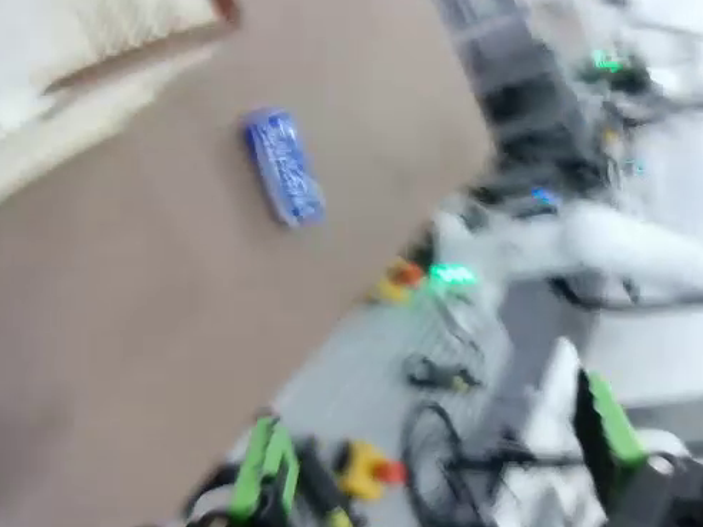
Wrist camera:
Q: Is the spot at pixel column 435, row 6 farther from the camera than the spot at pixel column 7, row 283, or is it the other way around? Answer in JSON.
A: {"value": "spot at pixel column 435, row 6"}
Q: What distance is the spot at pixel column 582, row 176 from the camera at? Measure in cm. Answer in JSON.
A: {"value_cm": 283.8}
Q: What distance separates the spot at pixel column 176, row 194 from the camera? Measure in cm. Answer in JSON.
A: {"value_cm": 50.8}
Q: Work out how far the spot at pixel column 7, row 283 is from the spot at pixel column 176, row 194. Measure in cm. Answer in JSON.
A: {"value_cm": 19.7}
Q: From the camera, how far is the spot at pixel column 312, row 223? Measure in cm. Answer in JSON.
A: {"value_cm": 64.6}
